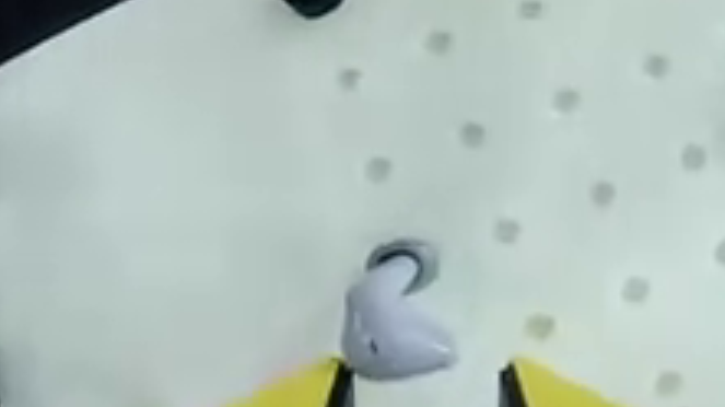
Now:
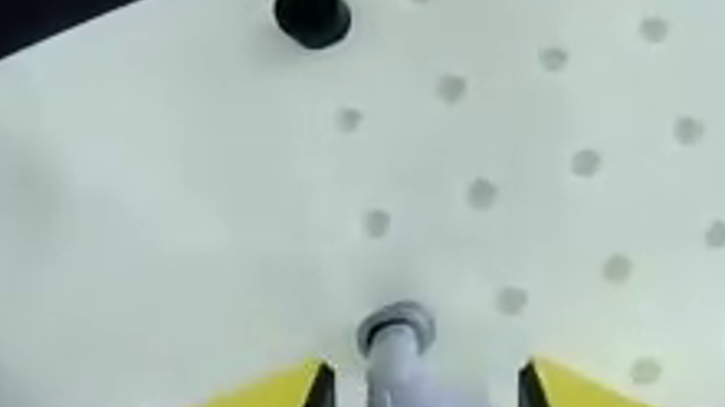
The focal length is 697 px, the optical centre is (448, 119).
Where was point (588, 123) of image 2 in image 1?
[566, 65]
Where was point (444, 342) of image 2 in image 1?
[446, 275]
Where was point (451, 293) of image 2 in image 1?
[450, 228]
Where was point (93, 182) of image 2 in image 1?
[115, 157]
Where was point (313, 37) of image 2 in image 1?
[312, 6]
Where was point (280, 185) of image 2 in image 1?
[289, 142]
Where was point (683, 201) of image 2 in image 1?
[659, 130]
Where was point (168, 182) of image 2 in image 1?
[185, 149]
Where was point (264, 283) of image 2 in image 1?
[278, 234]
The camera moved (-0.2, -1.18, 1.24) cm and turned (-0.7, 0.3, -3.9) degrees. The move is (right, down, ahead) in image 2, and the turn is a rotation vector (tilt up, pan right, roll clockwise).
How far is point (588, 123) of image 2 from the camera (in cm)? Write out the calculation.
Same point in image 1: (566, 65)
Lens distortion: small
Corrected for the turn = (566, 65) rotated by (0.7, -0.3, 3.9) degrees = (566, 65)
Parallax in y = 65 - 123 = -58 px
Pixels from centre = 65 - 119 = -54 px
Depth = (focal length · move down - pixels from centre · move ahead) / parallax = (697 · (-1.18) - (-54) · 1.24) / (-58) = (-822.46 - (-66.96)) / (-58) = -755.5 / (-58) = 13.0 cm
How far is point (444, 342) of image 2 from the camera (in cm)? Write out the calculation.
Same point in image 1: (446, 275)
Lens distortion: too large to triangulate
Estimated depth ≈ 12.1 cm
